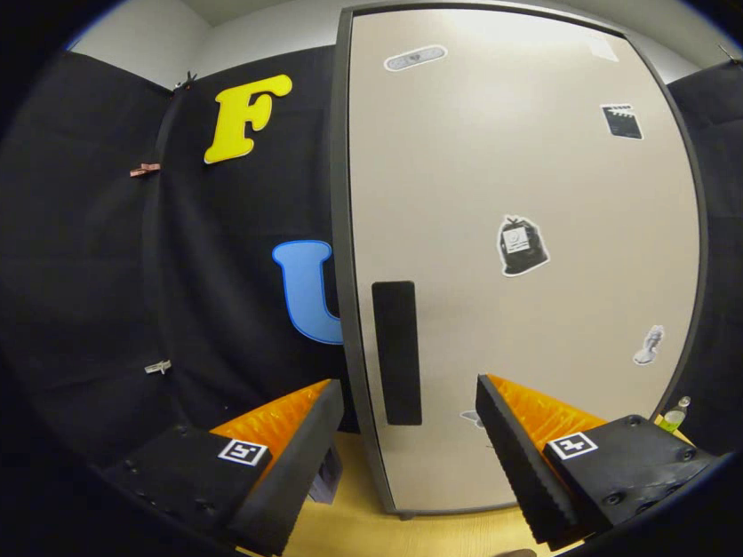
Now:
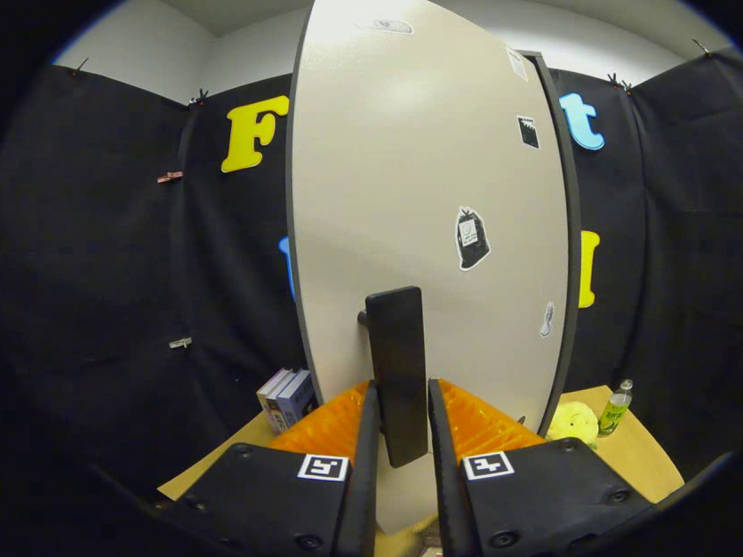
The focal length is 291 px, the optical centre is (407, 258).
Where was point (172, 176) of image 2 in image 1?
[148, 169]
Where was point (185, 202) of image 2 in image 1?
[161, 200]
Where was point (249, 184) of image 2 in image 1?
[238, 178]
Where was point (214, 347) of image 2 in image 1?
[196, 372]
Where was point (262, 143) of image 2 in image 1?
[255, 128]
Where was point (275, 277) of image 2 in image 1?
[267, 289]
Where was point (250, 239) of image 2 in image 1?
[235, 244]
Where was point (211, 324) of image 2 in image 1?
[192, 345]
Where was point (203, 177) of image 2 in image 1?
[184, 170]
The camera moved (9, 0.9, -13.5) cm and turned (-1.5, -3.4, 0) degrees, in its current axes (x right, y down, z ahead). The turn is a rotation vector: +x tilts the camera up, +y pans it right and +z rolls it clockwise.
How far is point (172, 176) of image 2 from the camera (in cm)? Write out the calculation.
Same point in image 1: (148, 169)
Lens distortion: too large to triangulate
Depth by eye ≈ 73.5 cm
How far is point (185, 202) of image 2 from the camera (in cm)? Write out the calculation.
Same point in image 1: (161, 200)
Lens distortion: too large to triangulate
Depth by eye ≈ 78.0 cm
